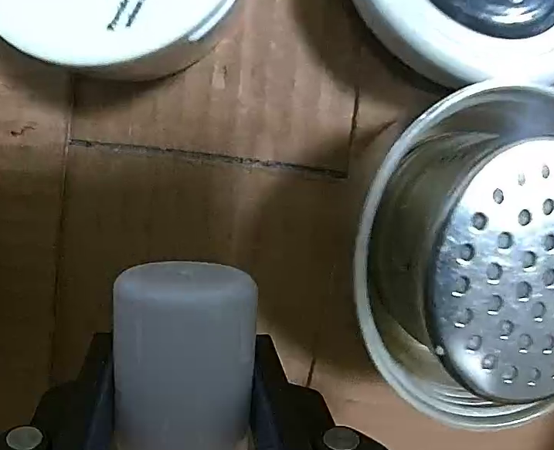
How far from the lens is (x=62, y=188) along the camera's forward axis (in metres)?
0.126

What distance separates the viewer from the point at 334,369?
13.4cm

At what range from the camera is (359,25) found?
12.2cm

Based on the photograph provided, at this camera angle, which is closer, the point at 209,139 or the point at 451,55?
the point at 451,55

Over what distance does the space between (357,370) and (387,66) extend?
0.085 metres

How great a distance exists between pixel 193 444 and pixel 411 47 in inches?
3.82

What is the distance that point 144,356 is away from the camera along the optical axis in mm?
91

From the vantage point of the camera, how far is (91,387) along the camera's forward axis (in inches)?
3.49

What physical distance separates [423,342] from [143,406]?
0.057 meters

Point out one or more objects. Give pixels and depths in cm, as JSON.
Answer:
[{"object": "perforated steel cup", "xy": [509, 251], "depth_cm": 7.2}, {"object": "white cap", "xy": [185, 365], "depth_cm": 9.1}]

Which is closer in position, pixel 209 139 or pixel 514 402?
pixel 514 402

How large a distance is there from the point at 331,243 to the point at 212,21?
66 millimetres

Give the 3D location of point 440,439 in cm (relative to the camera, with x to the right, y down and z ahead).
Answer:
(5.6, 6.8, 13.7)

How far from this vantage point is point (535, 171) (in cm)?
7.1

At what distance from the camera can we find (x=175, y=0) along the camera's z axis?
0.281ft

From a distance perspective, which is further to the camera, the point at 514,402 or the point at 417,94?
the point at 417,94

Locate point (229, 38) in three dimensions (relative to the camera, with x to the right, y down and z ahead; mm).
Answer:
(-11, -50, 122)

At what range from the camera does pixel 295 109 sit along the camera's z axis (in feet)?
0.409
